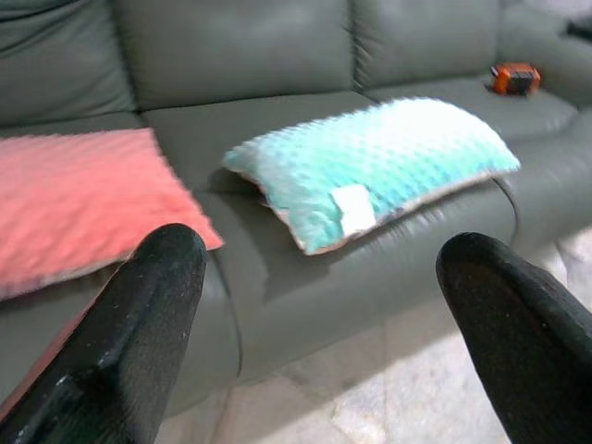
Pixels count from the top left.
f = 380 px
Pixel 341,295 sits 56 cm from the camera.
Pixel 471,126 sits 67 cm from the camera.
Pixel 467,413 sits 87 cm from the camera.
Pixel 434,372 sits 93 cm from the camera.
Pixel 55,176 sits 45 cm from the camera.
